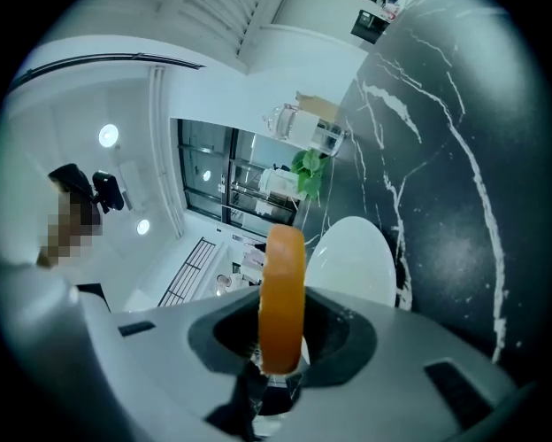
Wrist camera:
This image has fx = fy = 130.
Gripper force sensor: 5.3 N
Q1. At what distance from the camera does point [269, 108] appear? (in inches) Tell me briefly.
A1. Roughly 90.2 inches.

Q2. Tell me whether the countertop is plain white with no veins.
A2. No, it isn't.

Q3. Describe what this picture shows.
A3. A fisheye view from a gripper shows it holding an orange, carrot-like piece near a white plate on a dark countertop with white veins, with a green plant, a glass partition and ceiling lights in the room behind.

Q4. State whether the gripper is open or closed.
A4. The gripper is closed around an orange object.

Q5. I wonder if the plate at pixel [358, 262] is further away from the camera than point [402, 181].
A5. Yep.

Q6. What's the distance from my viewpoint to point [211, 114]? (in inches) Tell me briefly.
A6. 99.7 inches from the camera.

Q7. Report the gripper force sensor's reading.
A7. The gripper force sensor reads 5.3 N.

